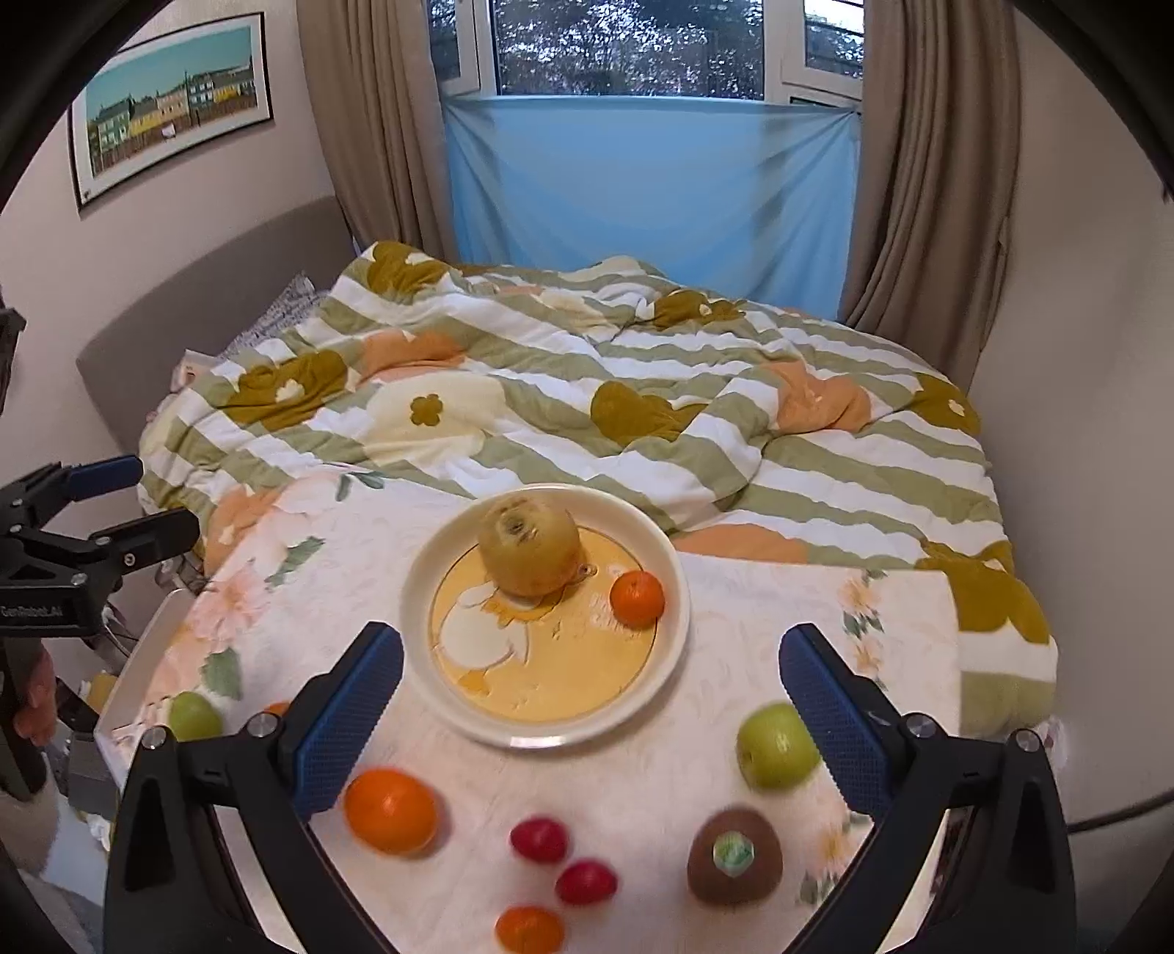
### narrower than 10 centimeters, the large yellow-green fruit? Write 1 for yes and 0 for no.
1

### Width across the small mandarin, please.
3.6 centimeters

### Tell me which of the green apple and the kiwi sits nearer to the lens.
the kiwi

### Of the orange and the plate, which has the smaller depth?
the orange

